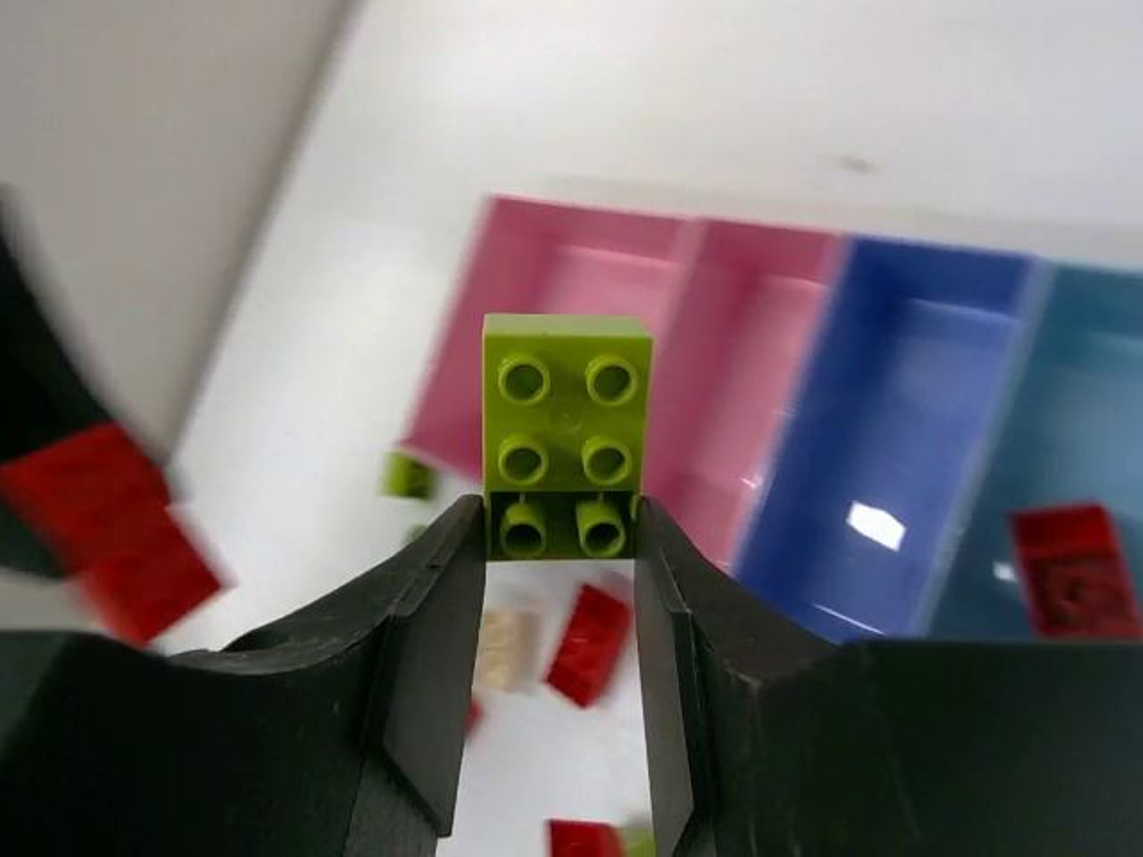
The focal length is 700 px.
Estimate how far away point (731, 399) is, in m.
0.387
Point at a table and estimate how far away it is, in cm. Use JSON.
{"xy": [304, 429], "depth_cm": 61.4}
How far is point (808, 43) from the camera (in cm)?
41.2
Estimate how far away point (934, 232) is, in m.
0.348
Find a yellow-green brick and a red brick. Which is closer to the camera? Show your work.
Yellow-green brick: pixel (568, 402), depth ≈ 13.2 cm
Red brick: pixel (1072, 568), depth ≈ 25.7 cm
Compare the depths: 13.2 < 25.7
Closer to the camera: yellow-green brick
